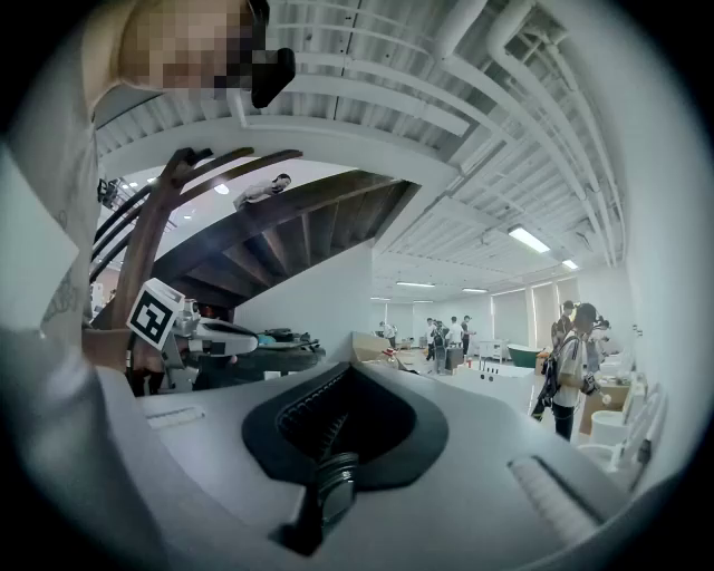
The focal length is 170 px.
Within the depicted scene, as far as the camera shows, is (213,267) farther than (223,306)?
No

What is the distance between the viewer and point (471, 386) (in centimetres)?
261.6

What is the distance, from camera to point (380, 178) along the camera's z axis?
3.741 ft

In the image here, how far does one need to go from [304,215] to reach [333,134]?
55.3 centimetres

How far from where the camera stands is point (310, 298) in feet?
6.83

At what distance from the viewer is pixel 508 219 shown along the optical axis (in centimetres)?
173.9

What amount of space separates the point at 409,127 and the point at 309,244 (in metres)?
1.36

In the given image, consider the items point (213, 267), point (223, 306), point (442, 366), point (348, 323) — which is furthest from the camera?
point (442, 366)

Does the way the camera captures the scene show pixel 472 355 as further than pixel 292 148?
Yes

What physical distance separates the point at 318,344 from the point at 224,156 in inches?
57.01

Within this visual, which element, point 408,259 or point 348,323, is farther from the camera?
point 408,259

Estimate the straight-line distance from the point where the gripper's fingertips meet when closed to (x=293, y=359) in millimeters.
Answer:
860

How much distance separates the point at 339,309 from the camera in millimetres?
2163

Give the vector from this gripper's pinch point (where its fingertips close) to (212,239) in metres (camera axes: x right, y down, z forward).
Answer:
(-0.818, -0.296, 0.680)

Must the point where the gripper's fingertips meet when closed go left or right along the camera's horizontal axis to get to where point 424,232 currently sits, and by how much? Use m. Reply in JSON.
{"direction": "right", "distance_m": 1.027}

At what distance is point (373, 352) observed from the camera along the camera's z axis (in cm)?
195.8

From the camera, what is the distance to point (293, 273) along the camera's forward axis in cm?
204.6

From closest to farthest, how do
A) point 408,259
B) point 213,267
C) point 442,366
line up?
point 213,267, point 408,259, point 442,366

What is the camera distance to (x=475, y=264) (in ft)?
10.90

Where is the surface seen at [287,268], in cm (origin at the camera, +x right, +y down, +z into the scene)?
(-77.8, -15.0, 183.8)

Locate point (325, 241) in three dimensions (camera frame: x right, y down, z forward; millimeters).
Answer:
(-324, -422, 1741)

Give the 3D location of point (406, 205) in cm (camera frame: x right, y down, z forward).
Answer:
(48.5, -72.4, 150.2)

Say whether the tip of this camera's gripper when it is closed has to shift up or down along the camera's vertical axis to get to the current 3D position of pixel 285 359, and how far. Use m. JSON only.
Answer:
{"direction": "down", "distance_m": 0.351}

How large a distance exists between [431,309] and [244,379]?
5.77m

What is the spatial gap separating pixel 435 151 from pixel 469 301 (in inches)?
203.82

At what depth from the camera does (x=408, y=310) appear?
583.4cm

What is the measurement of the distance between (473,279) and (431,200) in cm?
378.3
